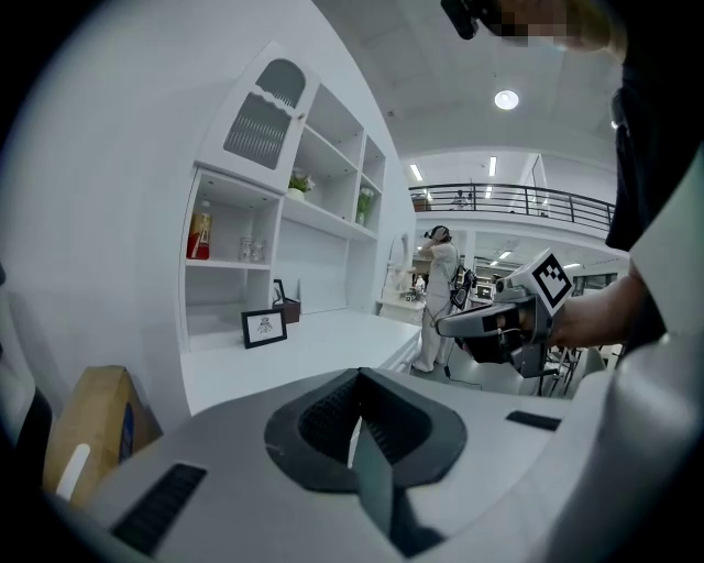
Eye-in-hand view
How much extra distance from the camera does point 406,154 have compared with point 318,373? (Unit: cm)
367.9 centimetres

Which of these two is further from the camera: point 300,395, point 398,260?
point 398,260

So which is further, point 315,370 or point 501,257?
point 501,257

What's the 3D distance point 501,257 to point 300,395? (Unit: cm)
540.5 centimetres

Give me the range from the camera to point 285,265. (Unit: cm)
83.2 centimetres

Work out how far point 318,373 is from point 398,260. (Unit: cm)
186.8 centimetres

